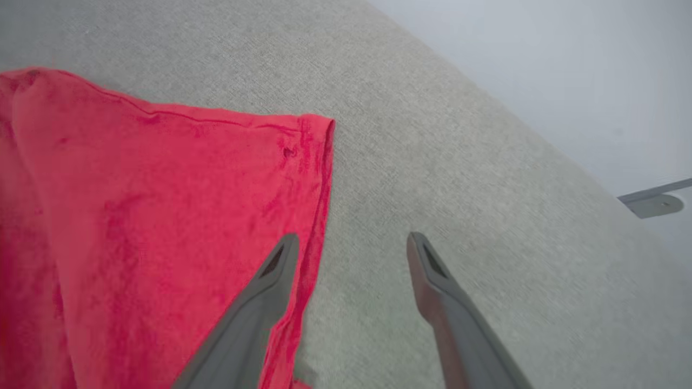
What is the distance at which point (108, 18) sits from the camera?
0.235 m

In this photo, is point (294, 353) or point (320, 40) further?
point (320, 40)

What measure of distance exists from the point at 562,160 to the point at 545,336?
0.164 m

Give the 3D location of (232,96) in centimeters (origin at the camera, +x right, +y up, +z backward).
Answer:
(-9.4, 8.1, -22.4)

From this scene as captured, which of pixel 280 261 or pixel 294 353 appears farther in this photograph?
pixel 294 353

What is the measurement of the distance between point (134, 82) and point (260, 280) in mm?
237

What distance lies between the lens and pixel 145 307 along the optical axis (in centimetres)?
17.6

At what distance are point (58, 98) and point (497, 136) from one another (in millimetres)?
370

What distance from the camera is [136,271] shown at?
180mm

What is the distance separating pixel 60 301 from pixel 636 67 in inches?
21.82

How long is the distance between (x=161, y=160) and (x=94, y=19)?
0.549ft

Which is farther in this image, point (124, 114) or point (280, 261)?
point (124, 114)

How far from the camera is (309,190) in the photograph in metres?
0.207

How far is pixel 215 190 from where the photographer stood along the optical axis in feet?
0.667

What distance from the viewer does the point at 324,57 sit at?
0.817ft

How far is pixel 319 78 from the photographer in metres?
0.241

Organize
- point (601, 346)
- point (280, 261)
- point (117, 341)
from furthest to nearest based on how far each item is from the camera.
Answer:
point (601, 346), point (117, 341), point (280, 261)

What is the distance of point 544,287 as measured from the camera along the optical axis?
0.222 meters

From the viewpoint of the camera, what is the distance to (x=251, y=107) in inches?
8.80

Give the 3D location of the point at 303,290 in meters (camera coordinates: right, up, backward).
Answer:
(-0.029, -0.070, -0.194)

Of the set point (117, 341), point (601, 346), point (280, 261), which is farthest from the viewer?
point (601, 346)

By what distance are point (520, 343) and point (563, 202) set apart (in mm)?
133

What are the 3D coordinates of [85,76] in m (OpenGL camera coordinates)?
(-0.220, 0.100, -0.218)
